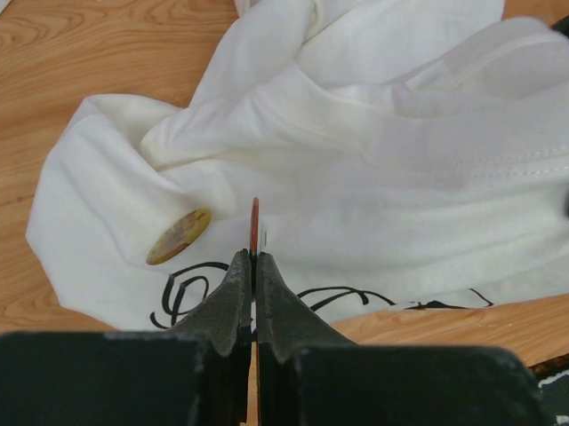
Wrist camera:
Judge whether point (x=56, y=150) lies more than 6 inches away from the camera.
yes
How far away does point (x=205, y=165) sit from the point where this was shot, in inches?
approx. 8.5 inches
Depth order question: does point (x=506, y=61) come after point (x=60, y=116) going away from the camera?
no
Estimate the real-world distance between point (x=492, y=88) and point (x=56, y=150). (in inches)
approx. 9.0 inches
